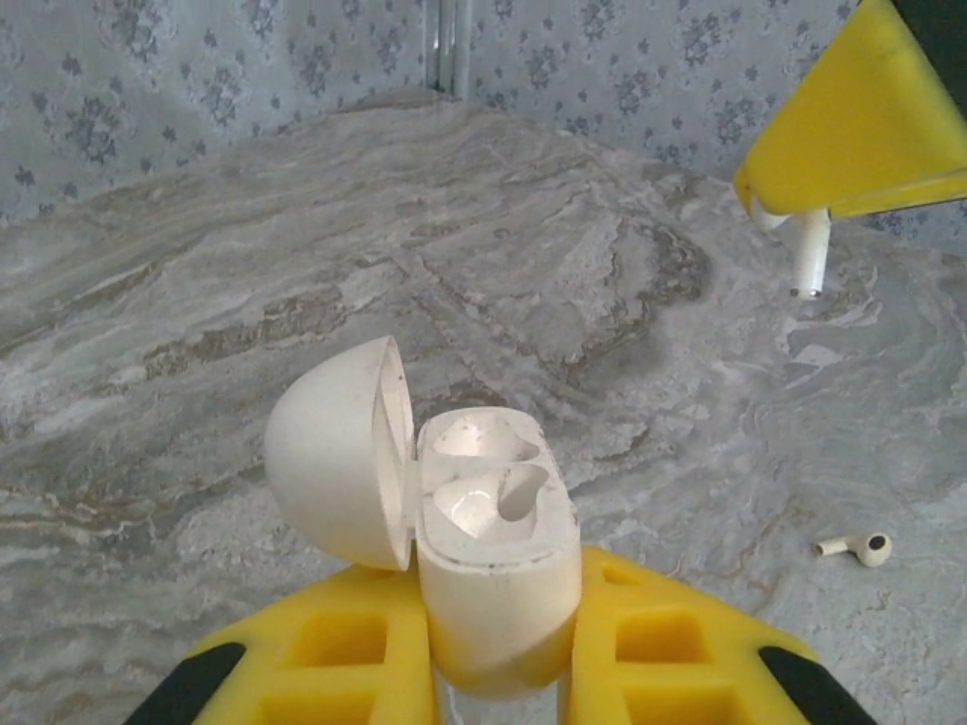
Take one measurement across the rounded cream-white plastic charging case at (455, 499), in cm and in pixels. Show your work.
Actual span: about 2.9 cm
Edge pixels: (387, 568), (534, 420)
Span in the image = sqrt((534 - 387)^2 + (568 - 420)^2) = 209 px
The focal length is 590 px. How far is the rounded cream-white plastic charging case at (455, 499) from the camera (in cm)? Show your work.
Depth = focal length * actual span / span in the image = 590 * 2.9 / 209 = 8.2 cm
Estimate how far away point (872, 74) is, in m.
0.093
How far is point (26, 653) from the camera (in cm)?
20.7
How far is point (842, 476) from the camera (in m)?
0.308
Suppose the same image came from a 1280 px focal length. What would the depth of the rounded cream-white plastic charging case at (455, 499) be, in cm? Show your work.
Depth = focal length * actual span / span in the image = 1280 * 2.9 / 209 = 17.8 cm
